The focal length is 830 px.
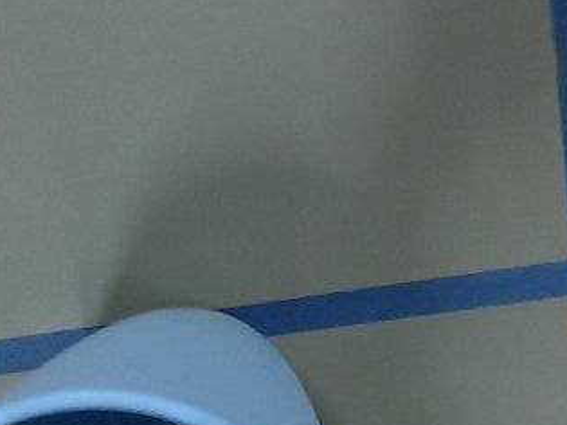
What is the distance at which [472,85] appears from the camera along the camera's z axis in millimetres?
227

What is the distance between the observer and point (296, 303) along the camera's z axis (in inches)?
9.12

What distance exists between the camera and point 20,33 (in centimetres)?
22.6

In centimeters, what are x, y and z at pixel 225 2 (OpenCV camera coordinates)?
(-1.5, -5.6, 22.5)

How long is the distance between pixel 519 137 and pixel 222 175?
0.081 metres

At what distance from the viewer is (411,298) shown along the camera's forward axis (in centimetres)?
23.2

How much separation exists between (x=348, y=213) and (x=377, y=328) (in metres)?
0.033

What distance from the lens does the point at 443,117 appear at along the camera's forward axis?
227 mm

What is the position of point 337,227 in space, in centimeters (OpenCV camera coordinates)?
(1.5, 0.4, 23.0)

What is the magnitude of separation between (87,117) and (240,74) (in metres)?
0.043

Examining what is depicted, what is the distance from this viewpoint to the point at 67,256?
0.758ft

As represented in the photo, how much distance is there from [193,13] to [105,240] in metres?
0.066

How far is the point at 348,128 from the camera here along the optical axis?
22.8 cm

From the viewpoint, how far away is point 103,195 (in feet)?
0.753

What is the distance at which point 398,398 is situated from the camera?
0.770 feet

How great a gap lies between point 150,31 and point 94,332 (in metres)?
0.084

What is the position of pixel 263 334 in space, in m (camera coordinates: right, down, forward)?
(-0.006, 0.034, 0.232)
